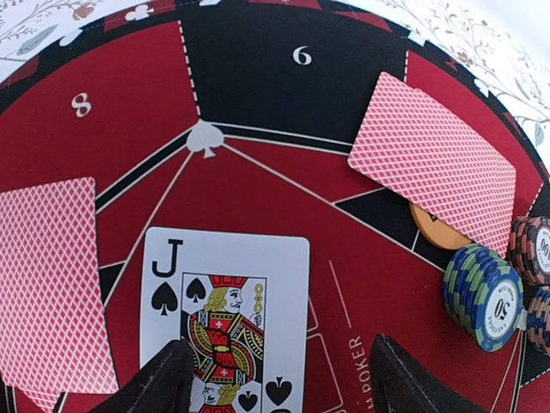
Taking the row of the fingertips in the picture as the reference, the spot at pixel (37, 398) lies below it.
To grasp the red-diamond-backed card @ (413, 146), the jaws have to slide right.
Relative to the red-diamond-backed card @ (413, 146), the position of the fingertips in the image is lower.
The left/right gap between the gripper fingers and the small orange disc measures 7.3 cm right.
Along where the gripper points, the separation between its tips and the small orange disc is 4.1 cm.
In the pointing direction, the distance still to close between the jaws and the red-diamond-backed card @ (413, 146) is 6.5 cm.
